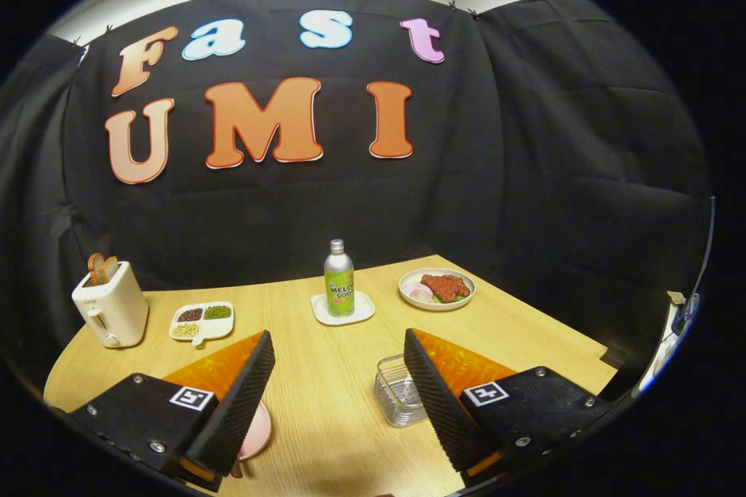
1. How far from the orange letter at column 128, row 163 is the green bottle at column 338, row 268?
767 mm
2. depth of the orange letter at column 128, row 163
616 mm
